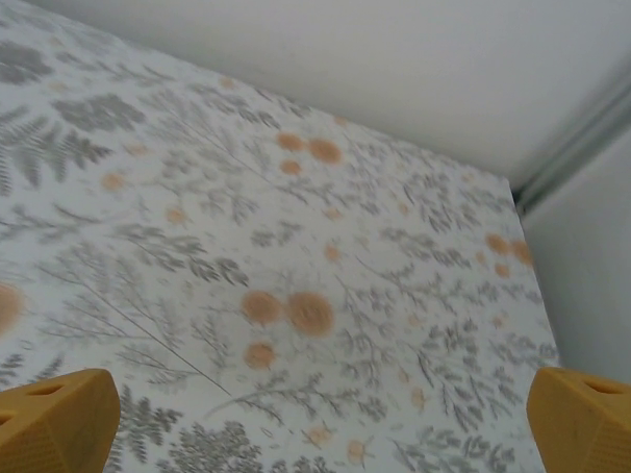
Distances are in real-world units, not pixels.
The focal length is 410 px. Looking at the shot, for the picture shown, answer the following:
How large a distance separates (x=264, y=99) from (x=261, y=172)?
118mm

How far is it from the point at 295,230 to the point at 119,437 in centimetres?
20.7

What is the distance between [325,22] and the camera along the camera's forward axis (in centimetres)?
47.3

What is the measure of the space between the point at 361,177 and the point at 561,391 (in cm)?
38.2

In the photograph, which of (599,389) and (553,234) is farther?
(553,234)

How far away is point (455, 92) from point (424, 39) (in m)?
0.084

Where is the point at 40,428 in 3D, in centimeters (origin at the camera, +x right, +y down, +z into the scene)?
(-4.8, 3.3, 7.0)

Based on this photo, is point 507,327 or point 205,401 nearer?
point 205,401

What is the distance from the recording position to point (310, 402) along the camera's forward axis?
0.287 metres

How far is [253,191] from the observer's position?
386mm

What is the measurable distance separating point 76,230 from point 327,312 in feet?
0.657

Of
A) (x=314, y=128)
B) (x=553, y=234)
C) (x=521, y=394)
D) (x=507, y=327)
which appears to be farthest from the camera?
(x=553, y=234)

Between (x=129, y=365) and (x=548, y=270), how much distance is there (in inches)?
21.05

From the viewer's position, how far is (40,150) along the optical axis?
332mm

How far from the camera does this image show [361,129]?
1.661ft

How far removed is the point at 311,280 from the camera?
348 mm

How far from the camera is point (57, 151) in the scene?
0.337 metres

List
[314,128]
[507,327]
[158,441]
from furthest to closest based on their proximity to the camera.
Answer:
[314,128]
[507,327]
[158,441]

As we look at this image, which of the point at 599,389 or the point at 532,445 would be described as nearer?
the point at 599,389

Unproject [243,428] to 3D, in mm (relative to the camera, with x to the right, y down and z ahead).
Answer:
(-47, 124, 262)

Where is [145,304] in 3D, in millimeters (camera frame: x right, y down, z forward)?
(-119, 48, 288)

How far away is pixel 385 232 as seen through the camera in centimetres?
41.2

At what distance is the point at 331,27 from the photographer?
477mm
